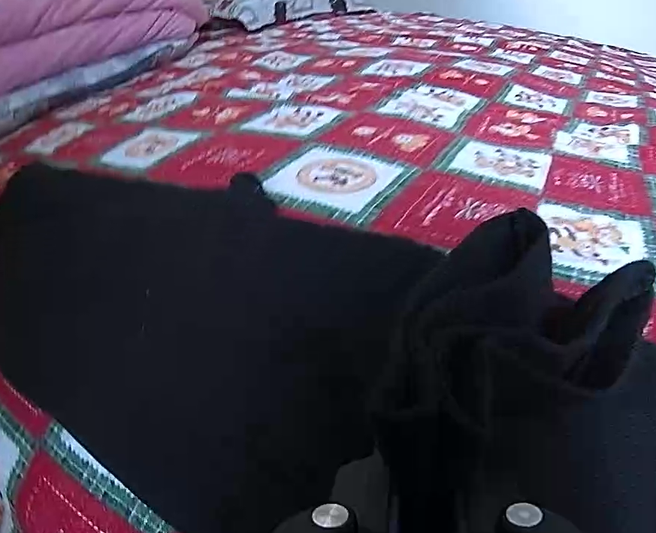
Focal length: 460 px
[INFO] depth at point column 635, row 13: 159 centimeters
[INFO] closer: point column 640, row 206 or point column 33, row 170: point column 640, row 206
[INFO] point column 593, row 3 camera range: 168 centimeters
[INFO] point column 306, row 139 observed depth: 36 centimeters
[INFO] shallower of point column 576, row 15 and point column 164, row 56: point column 164, row 56
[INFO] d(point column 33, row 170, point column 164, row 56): 56 centimeters
